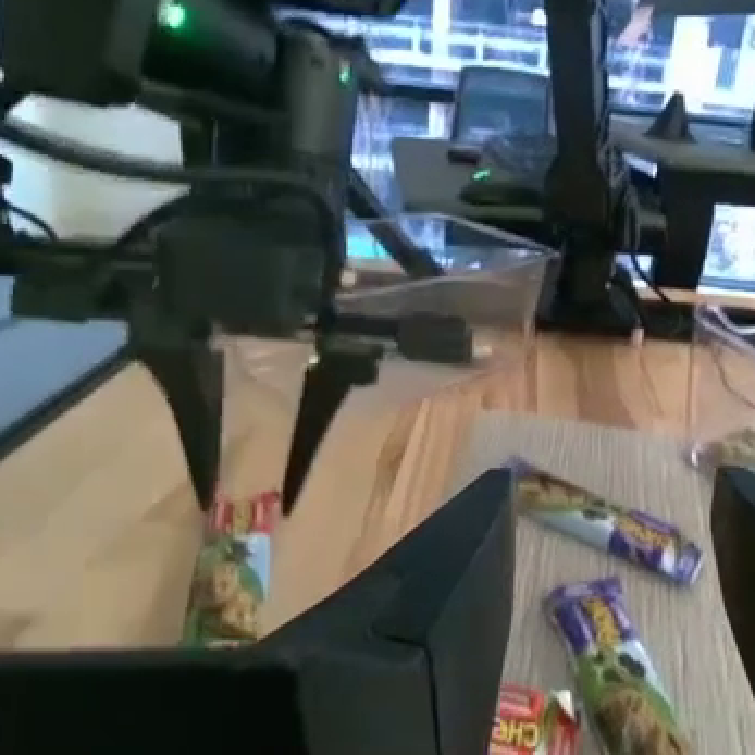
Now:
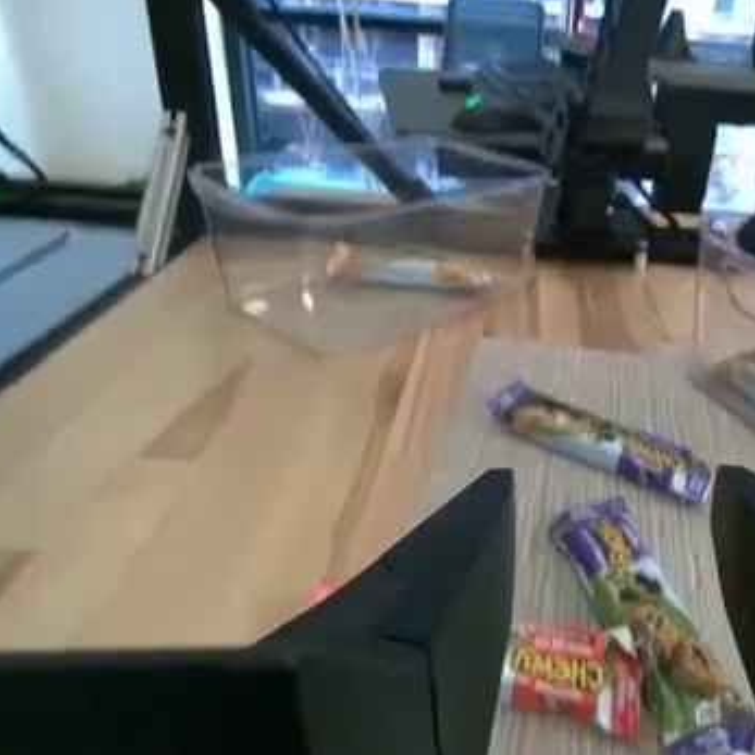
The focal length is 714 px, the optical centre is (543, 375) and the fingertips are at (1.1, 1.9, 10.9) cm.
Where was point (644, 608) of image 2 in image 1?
[624, 691]
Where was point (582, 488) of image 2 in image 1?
[575, 566]
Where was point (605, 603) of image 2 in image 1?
[589, 682]
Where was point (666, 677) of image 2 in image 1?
out of view
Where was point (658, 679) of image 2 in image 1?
out of view
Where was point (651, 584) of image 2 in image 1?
[635, 666]
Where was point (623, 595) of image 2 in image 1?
[606, 675]
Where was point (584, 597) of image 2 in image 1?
[570, 672]
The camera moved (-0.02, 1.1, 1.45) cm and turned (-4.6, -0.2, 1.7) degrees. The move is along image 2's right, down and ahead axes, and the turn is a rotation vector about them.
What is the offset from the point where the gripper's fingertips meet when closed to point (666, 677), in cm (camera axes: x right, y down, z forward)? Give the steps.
In image 1: out of view, so can't triangulate
Depth ~ 25.8 cm
Right of the camera = (x - centre x) * depth / focal length = (666 - 543) * 25.8 / 714 = 4.4 cm
Down from the camera = (y - centre y) * depth / focal length = (677 - 375) * 25.8 / 714 = 10.9 cm
From the fingertips = (right, down, depth) - fingertips = (4.4, 10.9, 25.8) - (1.1, 1.9, 10.9) = (3.3, 9.0, 14.9) cm
Would the fingertips close on that exact spot? no
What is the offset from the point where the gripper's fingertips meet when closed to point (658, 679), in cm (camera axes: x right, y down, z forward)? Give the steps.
In image 1: out of view, so can't triangulate
Depth ~ 25.9 cm
Right of the camera = (x - centre x) * depth / focal length = (658 - 543) * 25.9 / 714 = 4.2 cm
Down from the camera = (y - centre y) * depth / focal length = (679 - 375) * 25.9 / 714 = 11.0 cm
From the fingertips = (right, down, depth) - fingertips = (4.2, 11.0, 25.9) - (1.1, 1.9, 10.9) = (3.1, 9.1, 15.0) cm
Would the fingertips close on that exact spot? no
